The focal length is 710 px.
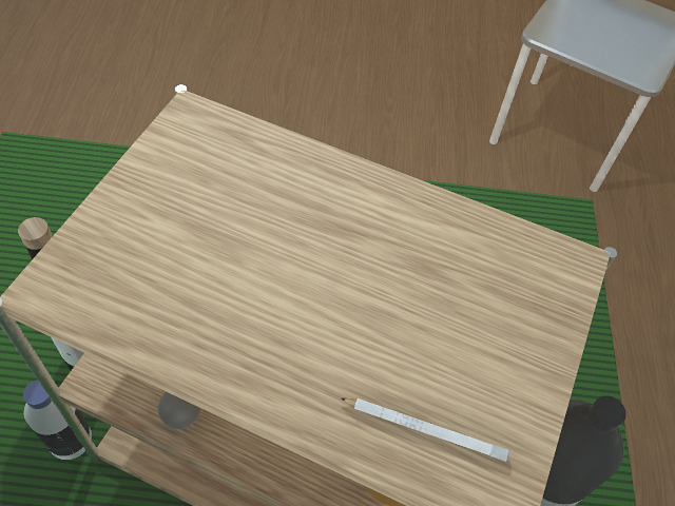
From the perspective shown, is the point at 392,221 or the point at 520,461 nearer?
the point at 520,461

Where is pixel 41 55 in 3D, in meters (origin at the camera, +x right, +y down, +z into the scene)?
(-1.096, -0.733, 2.619)

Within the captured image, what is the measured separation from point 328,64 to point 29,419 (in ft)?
6.903

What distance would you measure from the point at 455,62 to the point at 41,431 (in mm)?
2284

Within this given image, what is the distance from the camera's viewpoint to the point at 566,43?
212.8cm

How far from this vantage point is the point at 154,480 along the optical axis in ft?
2.906

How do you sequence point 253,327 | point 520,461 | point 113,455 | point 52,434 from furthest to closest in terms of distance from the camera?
point 113,455, point 52,434, point 253,327, point 520,461

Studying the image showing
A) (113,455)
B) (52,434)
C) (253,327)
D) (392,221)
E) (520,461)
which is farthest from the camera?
(113,455)

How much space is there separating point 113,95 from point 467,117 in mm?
1278

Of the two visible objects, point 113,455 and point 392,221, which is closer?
point 392,221

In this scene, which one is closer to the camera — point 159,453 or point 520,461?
point 520,461

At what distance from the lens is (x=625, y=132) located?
2178mm

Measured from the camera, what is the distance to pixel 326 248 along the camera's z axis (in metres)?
0.644

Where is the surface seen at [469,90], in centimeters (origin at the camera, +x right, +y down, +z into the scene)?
(49.8, -61.3, 266.1)

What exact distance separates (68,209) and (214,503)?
0.540 metres

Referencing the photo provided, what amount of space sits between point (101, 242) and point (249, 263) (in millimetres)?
133

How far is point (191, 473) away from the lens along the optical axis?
893 mm

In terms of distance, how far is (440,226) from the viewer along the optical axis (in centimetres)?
66.7

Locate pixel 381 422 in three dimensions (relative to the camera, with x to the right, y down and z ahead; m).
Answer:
(0.034, 0.133, 0.554)

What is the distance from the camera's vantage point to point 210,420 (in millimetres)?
740

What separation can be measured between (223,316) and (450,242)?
0.721 feet

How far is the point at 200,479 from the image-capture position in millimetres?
890

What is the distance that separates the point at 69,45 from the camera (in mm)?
2658
